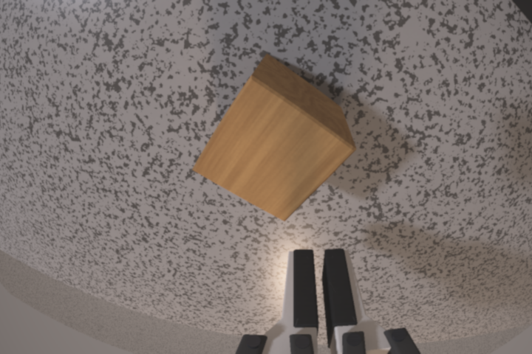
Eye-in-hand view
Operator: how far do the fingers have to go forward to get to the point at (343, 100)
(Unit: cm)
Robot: 3.7 cm
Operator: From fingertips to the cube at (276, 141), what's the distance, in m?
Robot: 0.062 m
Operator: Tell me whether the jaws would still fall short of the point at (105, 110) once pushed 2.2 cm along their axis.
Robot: yes
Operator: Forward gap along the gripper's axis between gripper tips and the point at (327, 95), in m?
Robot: 0.037 m
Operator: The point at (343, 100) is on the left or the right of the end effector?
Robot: right
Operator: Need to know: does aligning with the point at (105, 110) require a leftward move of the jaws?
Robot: yes
